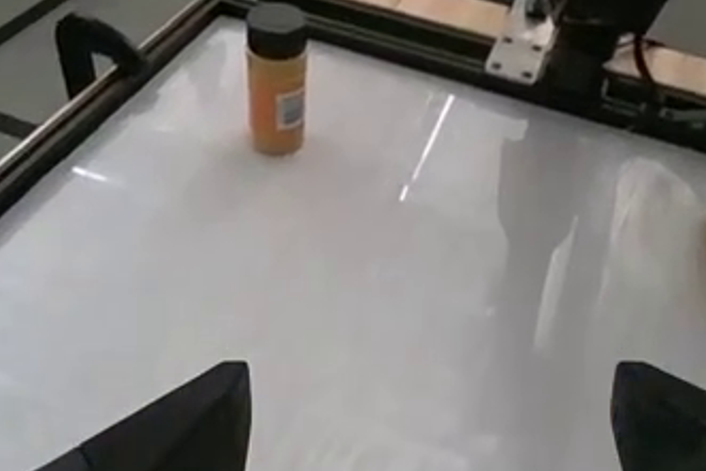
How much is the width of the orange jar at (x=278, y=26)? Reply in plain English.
It measures about 4.3 cm.
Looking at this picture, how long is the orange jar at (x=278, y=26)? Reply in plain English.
My estimate is 11.6 cm.
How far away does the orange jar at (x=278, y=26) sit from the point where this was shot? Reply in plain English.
Around 50.9 cm.
